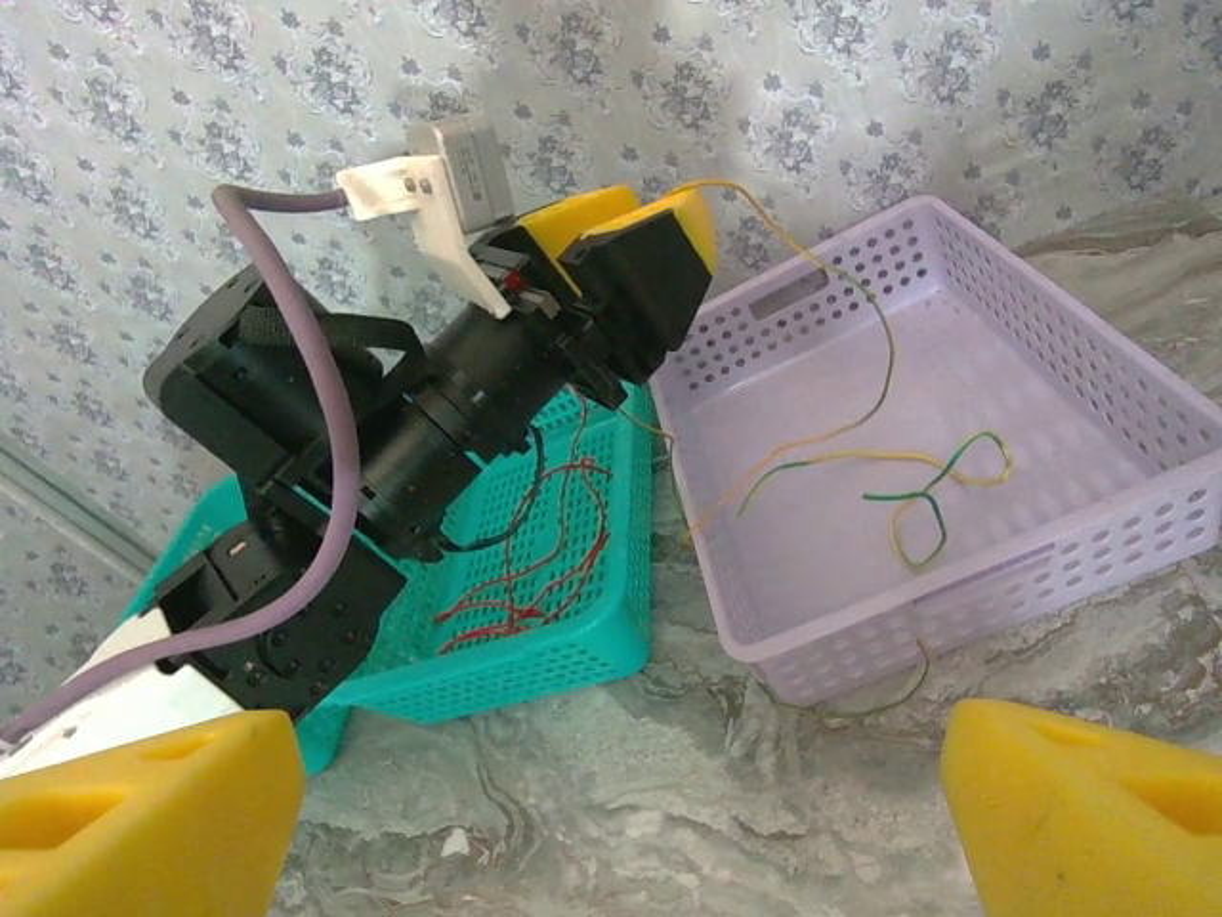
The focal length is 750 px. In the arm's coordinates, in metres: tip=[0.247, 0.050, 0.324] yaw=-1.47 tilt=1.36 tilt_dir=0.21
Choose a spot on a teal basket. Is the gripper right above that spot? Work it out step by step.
Teal basket: pixel (417, 682)
Going straight down, the gripper lands: below the picture
Gap right in the picture ≈ -0.240 m
Gap up in the picture ≈ 0.211 m
Picture right, in the arm's axes = (cos(yaw), sin(yaw)) = (cos(-1.47), sin(-1.47)) = (0.101, -0.995)
Picture up, in the arm's axes = (-sin(yaw), cos(yaw)) = (0.995, 0.101)
Move = gap right × picture right + gap up × picture up = -0.240 × (0.101, -0.995) + 0.211 × (0.995, 0.101) = (0.186, 0.260) m
New position = tip + move = (0.247, 0.050) + (0.186, 0.260) = (0.433, 0.310) m
Distance to move = √(0.186² + 0.260²) = 0.320 m
Lined up (within 0.02 m)? 0.320 ≥ 0.02, so no
